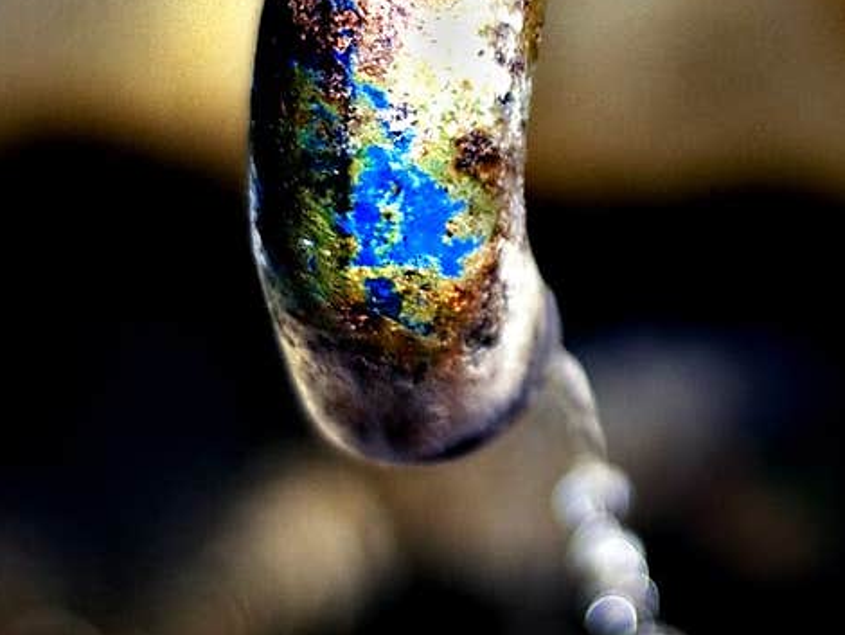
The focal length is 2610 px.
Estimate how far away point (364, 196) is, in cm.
21.7
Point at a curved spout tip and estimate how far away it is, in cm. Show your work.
Position in the image: (423, 385)
Endpoints: (304, 402), (560, 348)
Size in pixels = √((560 - 304)² + (402 - 348)²) = 262 px
Actual size ≈ 2.3 cm
Distance = focal length · actual size / size in pixels = 2610 · 2.3 / 262 = 22.9 cm
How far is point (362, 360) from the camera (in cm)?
22.4
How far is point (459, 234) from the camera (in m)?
0.219
